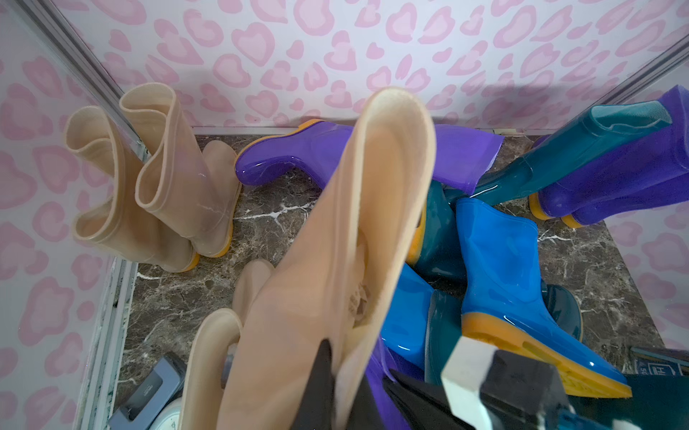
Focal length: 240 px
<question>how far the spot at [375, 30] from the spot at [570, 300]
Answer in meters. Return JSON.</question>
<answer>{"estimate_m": 0.598}</answer>
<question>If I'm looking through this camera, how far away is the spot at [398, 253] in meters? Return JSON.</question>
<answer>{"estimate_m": 0.081}</answer>
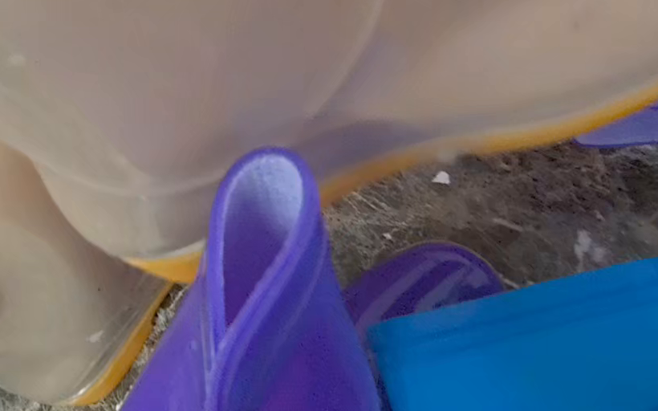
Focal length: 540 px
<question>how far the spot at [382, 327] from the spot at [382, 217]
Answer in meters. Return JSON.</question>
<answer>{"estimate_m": 0.113}</answer>
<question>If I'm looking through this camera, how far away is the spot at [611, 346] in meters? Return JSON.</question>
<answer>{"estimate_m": 0.275}</answer>
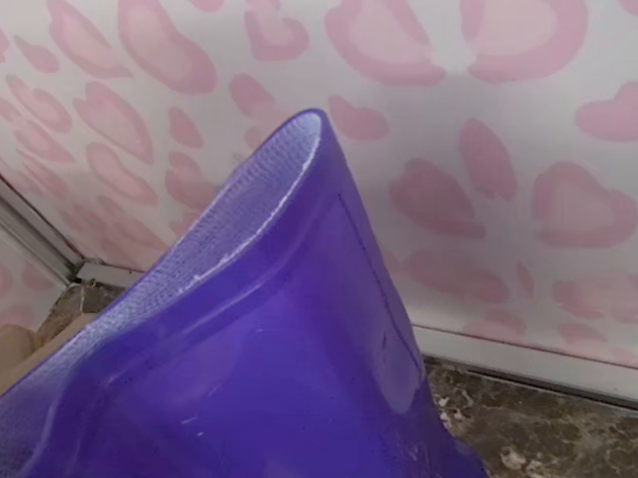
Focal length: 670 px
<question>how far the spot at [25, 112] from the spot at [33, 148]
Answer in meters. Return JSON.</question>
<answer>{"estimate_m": 0.057}</answer>
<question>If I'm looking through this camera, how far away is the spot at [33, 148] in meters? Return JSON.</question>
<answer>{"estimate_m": 0.642}</answer>
